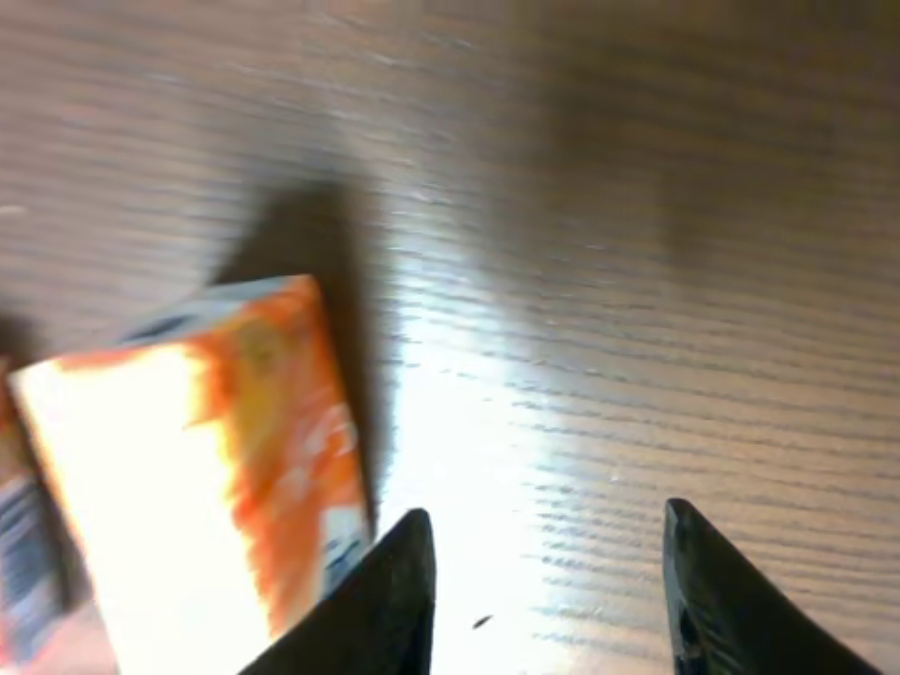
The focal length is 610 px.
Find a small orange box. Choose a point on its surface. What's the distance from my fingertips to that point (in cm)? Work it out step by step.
Where the fingertips would meet: pixel (535, 558), depth: about 9.5 cm
Small orange box: pixel (224, 477), depth: about 9.3 cm
Forward = object depth - fingertip depth = 9.3 - 9.5 = -0.2 cm
Right of the fingertips: about -4.8 cm
Down from the fingertips: about -1.3 cm
Straight-line distance = sqrt(forward^2 + right^2 + down^2) = sqrt((-0.2)^2 + (-4.8)^2 + (-1.3)^2) = 5.0 cm
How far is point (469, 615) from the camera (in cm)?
16.1
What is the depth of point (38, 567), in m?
0.15
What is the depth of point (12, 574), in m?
0.14
